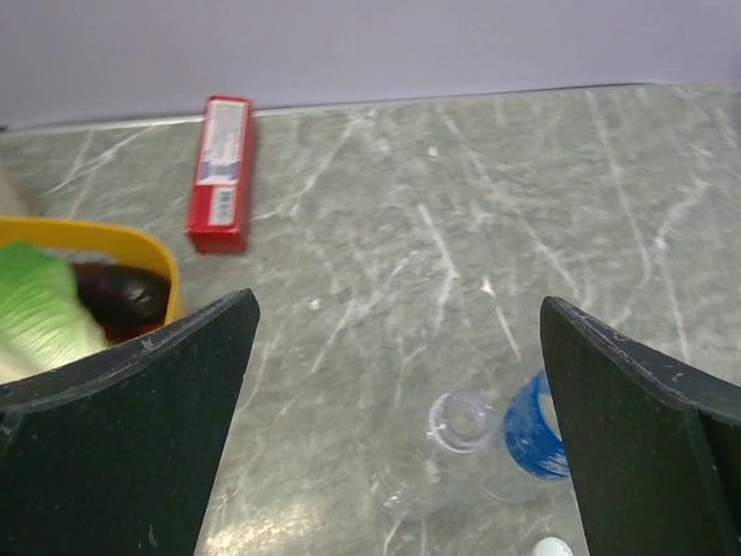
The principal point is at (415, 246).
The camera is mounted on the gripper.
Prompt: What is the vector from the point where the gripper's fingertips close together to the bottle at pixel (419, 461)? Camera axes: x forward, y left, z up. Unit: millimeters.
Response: (278, -9, -163)

